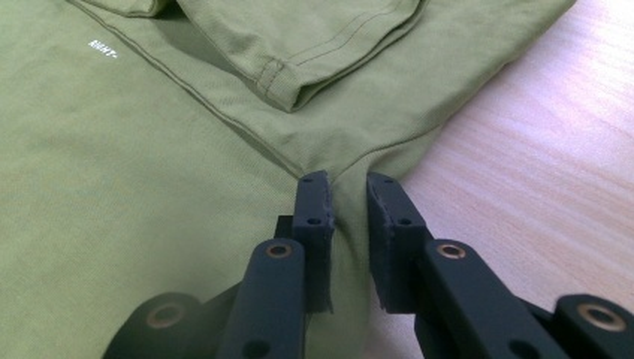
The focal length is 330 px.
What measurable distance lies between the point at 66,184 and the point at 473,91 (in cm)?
14.3

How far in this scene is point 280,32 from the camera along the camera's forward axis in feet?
0.461

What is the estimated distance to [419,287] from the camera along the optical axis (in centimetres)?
7.1

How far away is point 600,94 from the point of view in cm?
14.2

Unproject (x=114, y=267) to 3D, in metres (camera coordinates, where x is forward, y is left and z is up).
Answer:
(0.092, 0.057, -0.025)

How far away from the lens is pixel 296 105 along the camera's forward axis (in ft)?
0.374

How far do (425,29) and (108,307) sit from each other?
15.0cm

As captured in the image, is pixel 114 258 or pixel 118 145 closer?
pixel 114 258

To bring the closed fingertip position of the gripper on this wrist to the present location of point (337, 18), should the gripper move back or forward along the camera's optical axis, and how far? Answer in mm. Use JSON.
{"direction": "forward", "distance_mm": 33}

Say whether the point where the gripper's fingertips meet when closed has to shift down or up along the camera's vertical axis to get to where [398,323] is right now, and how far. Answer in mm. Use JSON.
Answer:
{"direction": "down", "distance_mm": 33}

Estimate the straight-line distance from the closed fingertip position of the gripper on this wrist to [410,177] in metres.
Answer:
0.030

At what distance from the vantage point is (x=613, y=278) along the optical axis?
0.106m

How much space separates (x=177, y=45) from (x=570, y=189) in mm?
171

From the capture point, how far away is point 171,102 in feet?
0.418

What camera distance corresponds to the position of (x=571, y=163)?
4.98 inches

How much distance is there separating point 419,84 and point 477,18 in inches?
1.85

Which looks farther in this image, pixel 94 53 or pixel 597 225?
pixel 94 53

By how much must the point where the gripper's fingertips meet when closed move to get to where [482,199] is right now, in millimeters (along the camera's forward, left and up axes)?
(8, -53, 1)

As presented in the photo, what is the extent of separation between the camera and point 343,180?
0.305 ft

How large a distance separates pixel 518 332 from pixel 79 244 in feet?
0.361

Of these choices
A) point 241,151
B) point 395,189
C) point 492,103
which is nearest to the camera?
point 395,189

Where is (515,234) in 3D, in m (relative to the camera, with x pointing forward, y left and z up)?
(0.114, -0.070, -0.019)

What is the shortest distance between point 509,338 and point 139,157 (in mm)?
113

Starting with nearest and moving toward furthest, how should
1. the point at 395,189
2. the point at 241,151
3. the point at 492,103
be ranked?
the point at 395,189 < the point at 241,151 < the point at 492,103

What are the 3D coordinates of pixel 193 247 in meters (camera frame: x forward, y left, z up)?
(0.093, 0.035, -0.019)

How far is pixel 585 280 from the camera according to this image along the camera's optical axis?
106 millimetres

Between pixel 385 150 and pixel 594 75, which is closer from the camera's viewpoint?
pixel 385 150
